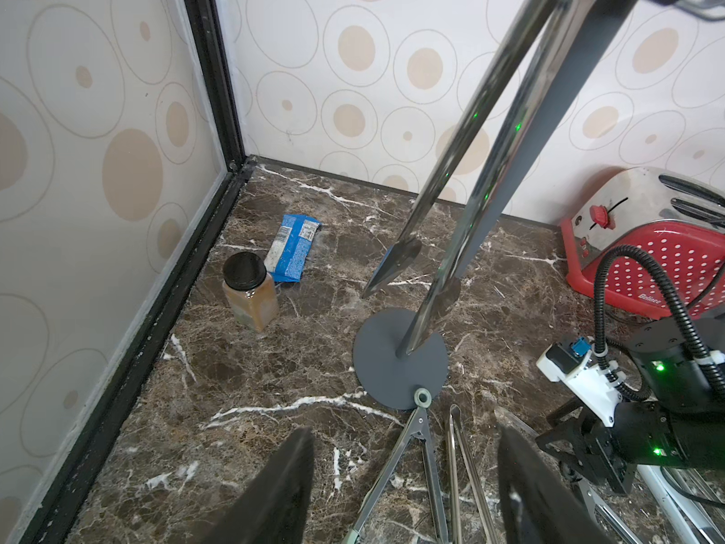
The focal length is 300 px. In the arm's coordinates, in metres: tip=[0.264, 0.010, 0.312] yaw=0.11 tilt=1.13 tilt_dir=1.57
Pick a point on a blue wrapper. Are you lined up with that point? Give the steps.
Blue wrapper: pixel (289, 250)
Where the gripper would land if it went straight down: (341, 497)
Offset right in the image ≈ -0.118 m
Offset up in the image ≈ 0.294 m
Image right, in the arm's axes = (cos(yaw), sin(yaw)) = (cos(0.11), sin(0.11)) = (0.994, 0.110)
Image up, in the arm's axes = (-sin(yaw), cos(yaw)) = (-0.110, 0.994)
Move = offset right × image right + offset up × image up = -0.118 × (0.994, 0.110) + 0.294 × (-0.110, 0.994) = (-0.150, 0.279) m
New position = tip + move = (0.264, 0.010) + (-0.150, 0.279) = (0.114, 0.289) m
Distance to move = √((-0.150)² + 0.279²) = 0.317 m
Lined up (within 0.02 m)? 0.317 ≥ 0.02, so no
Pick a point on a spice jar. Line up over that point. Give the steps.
Spice jar: pixel (250, 288)
Where the gripper would land if it went straight down: (341, 497)
Offset right in the image ≈ -0.128 m
Offset up in the image ≈ 0.172 m
Image right, in the arm's axes = (cos(yaw), sin(yaw)) = (cos(0.11), sin(0.11)) = (0.994, 0.110)
Image up, in the arm's axes = (-sin(yaw), cos(yaw)) = (-0.110, 0.994)
Move = offset right × image right + offset up × image up = -0.128 × (0.994, 0.110) + 0.172 × (-0.110, 0.994) = (-0.146, 0.157) m
New position = tip + move = (0.264, 0.010) + (-0.146, 0.157) = (0.118, 0.167) m
Distance to move = √((-0.146)² + 0.157²) = 0.214 m
Lined up to begin with (within 0.02 m)? 0.214 ≥ 0.02, so no
